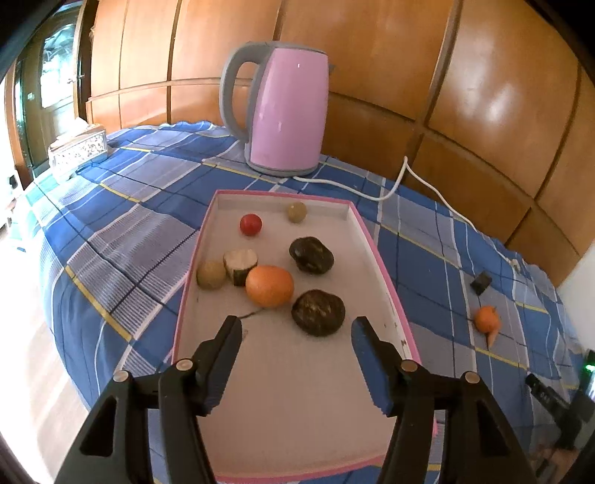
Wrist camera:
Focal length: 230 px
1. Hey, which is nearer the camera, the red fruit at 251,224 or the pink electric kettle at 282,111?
red fruit
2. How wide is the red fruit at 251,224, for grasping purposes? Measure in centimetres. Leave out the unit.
2.7
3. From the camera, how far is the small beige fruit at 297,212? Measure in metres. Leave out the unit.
0.292
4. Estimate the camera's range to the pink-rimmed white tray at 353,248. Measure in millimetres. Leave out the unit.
282
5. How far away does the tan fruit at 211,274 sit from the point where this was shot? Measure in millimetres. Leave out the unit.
197
